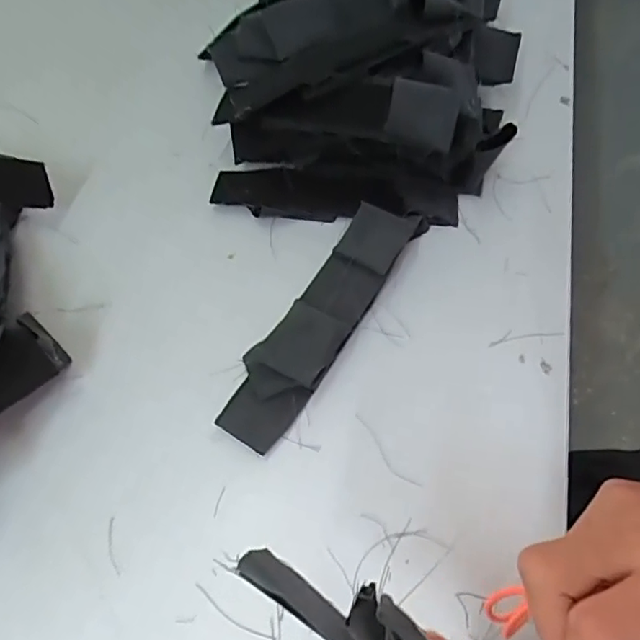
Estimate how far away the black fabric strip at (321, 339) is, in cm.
39.8
